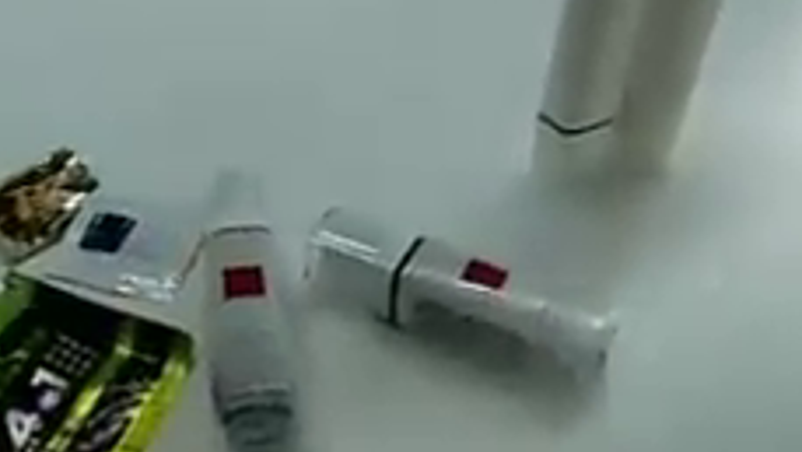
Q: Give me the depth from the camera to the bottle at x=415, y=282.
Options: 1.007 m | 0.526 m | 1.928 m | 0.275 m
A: 0.275 m
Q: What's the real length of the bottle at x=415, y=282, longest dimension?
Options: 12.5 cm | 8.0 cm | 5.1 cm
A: 12.5 cm
